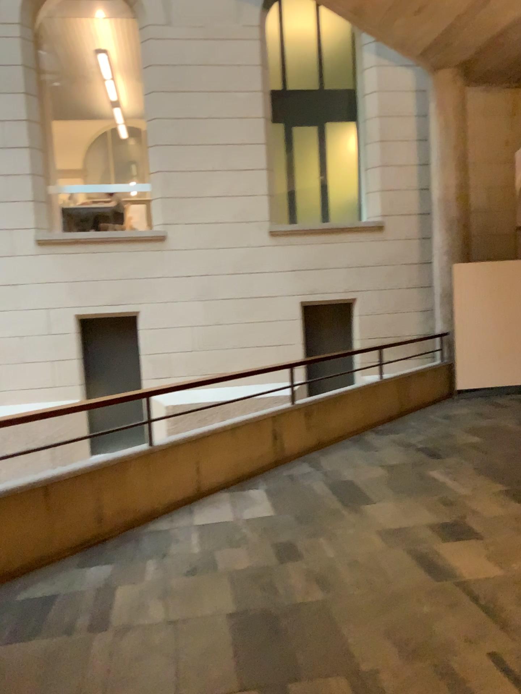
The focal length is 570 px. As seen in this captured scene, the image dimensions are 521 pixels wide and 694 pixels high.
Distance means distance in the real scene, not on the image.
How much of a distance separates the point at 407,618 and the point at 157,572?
4.82 ft

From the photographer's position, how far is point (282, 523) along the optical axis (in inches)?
159

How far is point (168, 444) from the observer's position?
4.57 metres

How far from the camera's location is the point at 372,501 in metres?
4.33

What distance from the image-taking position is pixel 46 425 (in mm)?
3775

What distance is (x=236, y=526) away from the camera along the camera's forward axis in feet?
13.3

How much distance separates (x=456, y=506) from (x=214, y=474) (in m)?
1.94

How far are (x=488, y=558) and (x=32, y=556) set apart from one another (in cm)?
277

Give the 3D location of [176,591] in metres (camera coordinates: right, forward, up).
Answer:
(-0.47, 3.16, -1.36)

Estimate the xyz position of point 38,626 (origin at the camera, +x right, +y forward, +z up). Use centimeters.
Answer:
(-113, 289, -142)

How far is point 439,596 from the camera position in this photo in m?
2.94

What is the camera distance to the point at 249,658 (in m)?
2.52

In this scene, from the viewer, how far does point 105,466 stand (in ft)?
13.3

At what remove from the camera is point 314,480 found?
494 centimetres

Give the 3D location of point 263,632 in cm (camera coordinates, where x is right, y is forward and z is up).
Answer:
(1, 272, -136)

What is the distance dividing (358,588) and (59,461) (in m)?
2.13
